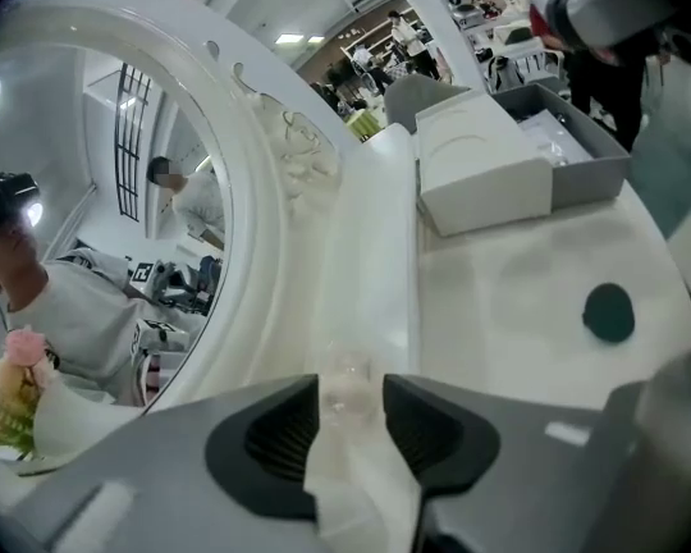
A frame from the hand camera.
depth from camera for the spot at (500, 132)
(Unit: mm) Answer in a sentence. In camera coordinates, the spot at (500, 132) has a depth of 163 mm.
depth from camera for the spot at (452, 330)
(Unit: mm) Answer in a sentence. In camera coordinates, the spot at (452, 330) has a depth of 192 mm.
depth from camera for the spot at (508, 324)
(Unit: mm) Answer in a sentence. In camera coordinates, the spot at (508, 324) has a depth of 155 mm.
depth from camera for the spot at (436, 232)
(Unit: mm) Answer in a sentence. In camera coordinates, the spot at (436, 232) has a depth of 258 mm.
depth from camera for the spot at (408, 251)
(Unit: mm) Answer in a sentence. In camera coordinates, the spot at (408, 251) has a depth of 168 mm.
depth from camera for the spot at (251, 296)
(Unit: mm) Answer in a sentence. In camera coordinates, the spot at (251, 296) has a depth of 156 mm.
